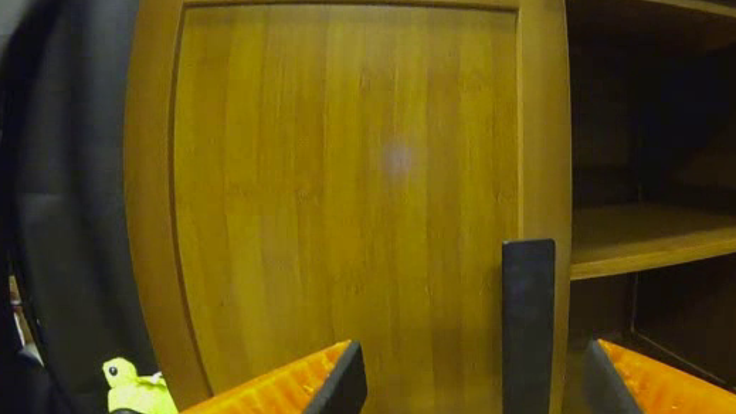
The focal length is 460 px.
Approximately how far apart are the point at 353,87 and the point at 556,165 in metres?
0.126

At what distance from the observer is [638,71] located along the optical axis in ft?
1.781

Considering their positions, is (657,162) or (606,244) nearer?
(606,244)

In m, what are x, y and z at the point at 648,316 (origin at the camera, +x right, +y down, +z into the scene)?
(0.428, 0.218, 0.603)

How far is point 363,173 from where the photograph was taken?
245 millimetres

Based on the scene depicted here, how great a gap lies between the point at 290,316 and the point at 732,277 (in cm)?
47.2

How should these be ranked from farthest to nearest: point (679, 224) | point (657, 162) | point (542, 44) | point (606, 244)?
point (657, 162) > point (679, 224) > point (606, 244) > point (542, 44)

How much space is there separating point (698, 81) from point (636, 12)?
0.242 m

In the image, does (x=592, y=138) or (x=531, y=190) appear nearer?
(x=531, y=190)

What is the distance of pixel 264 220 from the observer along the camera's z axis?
9.78 inches

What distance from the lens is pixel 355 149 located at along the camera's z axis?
24.3 cm

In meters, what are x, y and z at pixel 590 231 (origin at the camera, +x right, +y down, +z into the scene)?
(0.191, 0.029, 0.360)

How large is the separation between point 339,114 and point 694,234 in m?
0.305

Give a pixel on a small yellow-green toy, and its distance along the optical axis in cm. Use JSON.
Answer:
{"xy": [138, 392], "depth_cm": 38.7}

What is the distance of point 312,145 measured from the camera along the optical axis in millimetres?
243

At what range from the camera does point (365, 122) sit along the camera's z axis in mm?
241

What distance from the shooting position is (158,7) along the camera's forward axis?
0.230 meters

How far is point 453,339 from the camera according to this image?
25.9 centimetres
